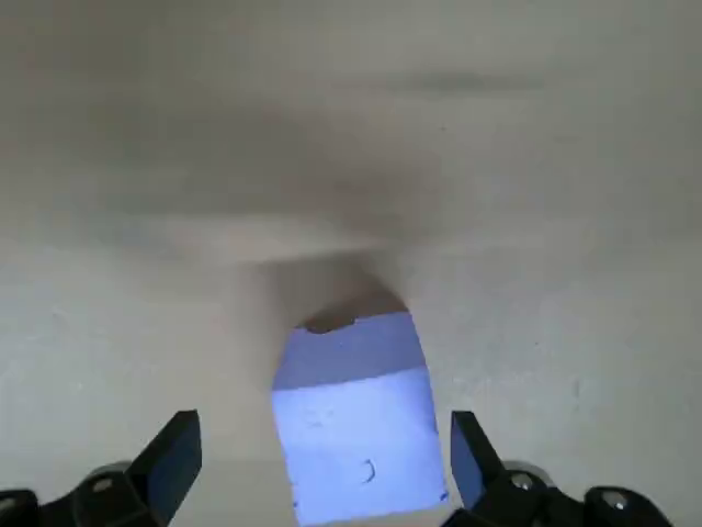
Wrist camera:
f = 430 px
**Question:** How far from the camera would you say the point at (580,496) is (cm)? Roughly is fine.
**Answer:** Approximately 23 centimetres.

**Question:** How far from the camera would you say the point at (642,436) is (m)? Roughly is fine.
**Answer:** Depth: 0.23 metres.

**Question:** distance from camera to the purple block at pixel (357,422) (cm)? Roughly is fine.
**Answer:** About 14 centimetres.

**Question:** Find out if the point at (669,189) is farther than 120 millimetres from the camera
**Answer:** Yes

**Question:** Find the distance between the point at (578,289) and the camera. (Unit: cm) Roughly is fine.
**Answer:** About 21 centimetres.

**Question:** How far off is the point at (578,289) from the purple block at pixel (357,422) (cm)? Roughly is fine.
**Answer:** Around 13 centimetres.

